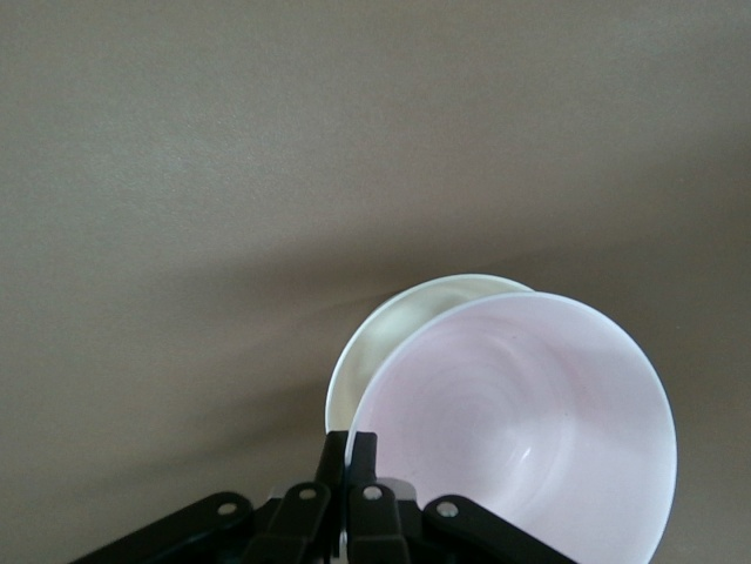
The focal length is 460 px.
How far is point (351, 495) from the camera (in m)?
0.117
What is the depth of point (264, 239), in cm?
21.0
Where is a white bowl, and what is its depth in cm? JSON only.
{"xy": [403, 314], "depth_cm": 19.7}
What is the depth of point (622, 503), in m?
0.170
